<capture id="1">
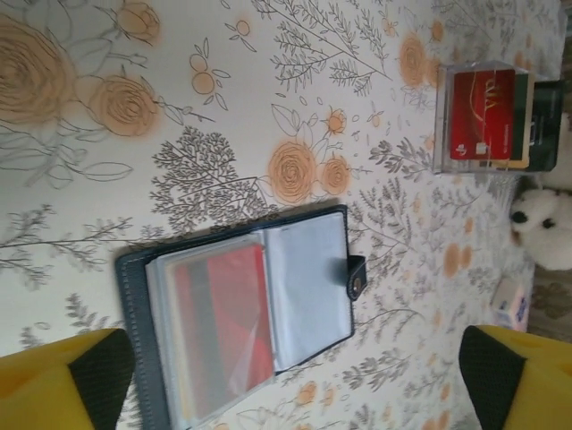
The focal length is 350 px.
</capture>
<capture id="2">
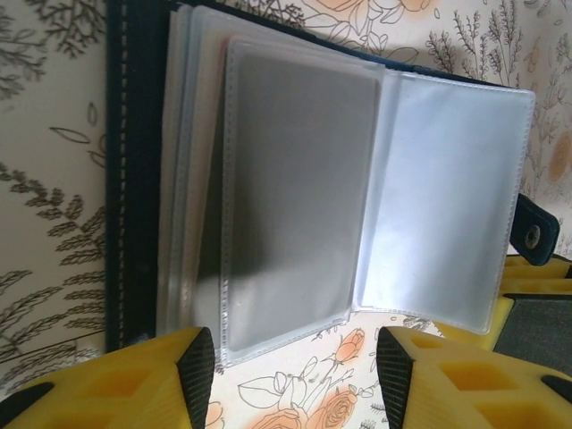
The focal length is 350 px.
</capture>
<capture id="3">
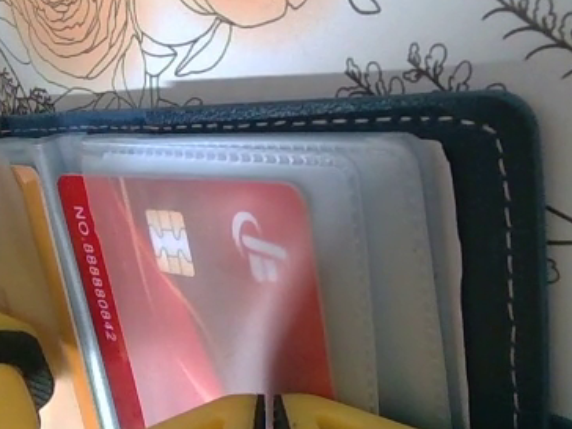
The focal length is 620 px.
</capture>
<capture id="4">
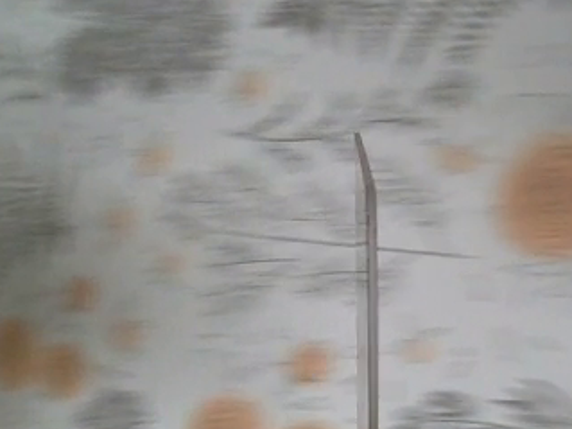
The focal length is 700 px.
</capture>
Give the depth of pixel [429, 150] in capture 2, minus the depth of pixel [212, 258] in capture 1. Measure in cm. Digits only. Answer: -5.0
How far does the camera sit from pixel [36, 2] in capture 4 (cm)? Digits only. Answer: 43.3
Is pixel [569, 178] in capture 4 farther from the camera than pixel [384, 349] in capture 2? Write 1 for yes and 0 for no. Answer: 1
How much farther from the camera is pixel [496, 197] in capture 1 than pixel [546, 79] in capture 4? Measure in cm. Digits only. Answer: 21.0
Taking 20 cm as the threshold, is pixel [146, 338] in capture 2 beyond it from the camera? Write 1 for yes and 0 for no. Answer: 0
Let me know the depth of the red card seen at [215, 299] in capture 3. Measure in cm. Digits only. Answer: 9.6
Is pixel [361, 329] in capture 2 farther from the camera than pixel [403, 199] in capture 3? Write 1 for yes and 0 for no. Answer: 1
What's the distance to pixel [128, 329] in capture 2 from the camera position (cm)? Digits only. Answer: 10.0
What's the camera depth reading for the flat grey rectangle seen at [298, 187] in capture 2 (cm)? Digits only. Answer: 10.8
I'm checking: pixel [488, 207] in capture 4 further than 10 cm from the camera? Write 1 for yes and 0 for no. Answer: 1
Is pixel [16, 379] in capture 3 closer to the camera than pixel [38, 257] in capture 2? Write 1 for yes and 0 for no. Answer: 0
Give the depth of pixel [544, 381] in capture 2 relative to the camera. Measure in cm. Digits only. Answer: 6.1
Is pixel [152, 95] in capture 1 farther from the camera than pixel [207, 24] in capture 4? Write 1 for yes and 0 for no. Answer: 0
